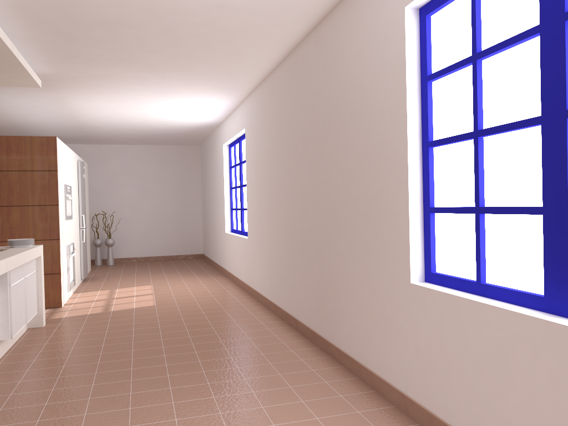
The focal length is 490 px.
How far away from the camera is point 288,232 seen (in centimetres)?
466

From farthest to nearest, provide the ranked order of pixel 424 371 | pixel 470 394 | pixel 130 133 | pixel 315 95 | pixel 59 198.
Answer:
pixel 130 133 → pixel 59 198 → pixel 315 95 → pixel 424 371 → pixel 470 394

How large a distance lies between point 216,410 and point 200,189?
844 cm

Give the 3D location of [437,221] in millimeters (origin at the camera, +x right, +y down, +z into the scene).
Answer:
(814, 46, 2612)

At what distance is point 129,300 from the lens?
6.07 m

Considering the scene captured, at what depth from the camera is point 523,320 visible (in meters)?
1.82

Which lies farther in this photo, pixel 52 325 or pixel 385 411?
pixel 52 325

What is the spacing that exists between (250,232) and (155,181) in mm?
5053

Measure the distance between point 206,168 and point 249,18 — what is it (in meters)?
6.67

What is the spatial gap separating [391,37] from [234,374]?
2.33 metres

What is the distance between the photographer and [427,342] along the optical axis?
2.43m

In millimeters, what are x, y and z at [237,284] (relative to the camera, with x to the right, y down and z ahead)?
(-668, 1036, 7097)

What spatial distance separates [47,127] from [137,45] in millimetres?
4696

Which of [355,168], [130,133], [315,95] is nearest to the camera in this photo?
[355,168]

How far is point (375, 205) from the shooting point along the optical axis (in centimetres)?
293

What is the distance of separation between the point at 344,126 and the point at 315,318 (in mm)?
1593

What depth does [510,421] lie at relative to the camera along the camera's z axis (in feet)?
6.23

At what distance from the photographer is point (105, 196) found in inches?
407

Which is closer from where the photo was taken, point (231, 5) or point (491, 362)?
point (491, 362)

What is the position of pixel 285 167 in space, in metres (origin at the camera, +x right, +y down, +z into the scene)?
(0.01, -0.43, 4.68)

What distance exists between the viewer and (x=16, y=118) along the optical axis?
23.7 feet

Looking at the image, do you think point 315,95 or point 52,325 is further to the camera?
point 52,325

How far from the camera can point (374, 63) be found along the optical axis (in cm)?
289
